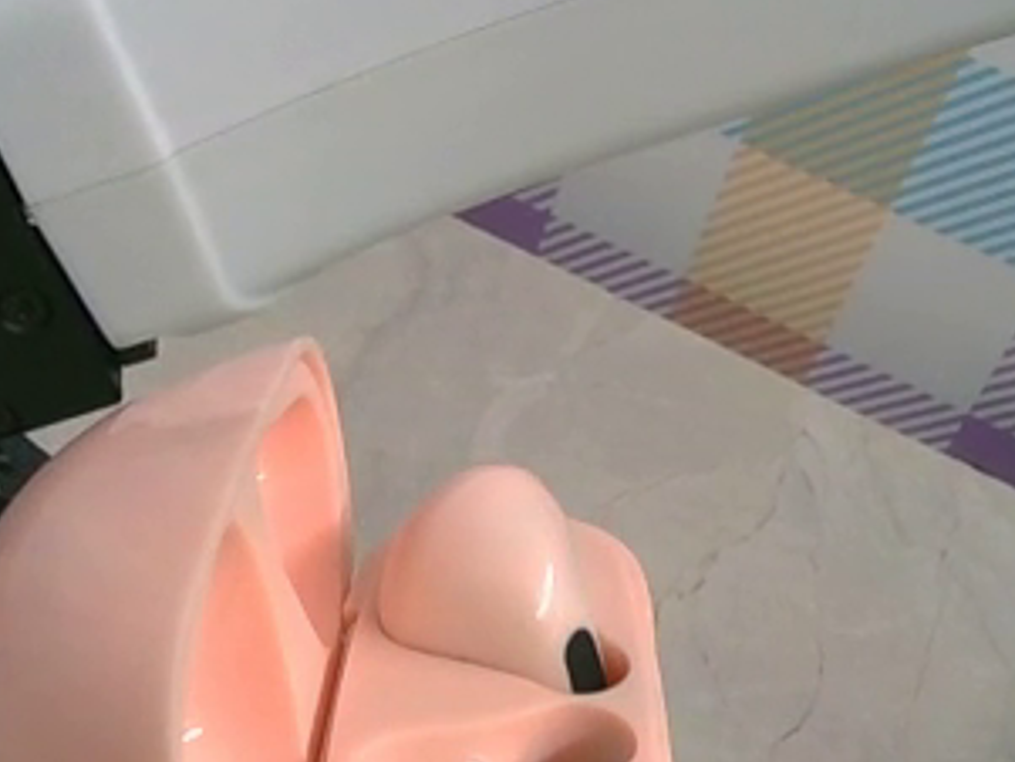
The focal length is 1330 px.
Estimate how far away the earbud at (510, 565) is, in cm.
8.8
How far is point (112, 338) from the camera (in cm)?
15.8
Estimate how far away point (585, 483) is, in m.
0.573
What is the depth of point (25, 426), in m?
0.162
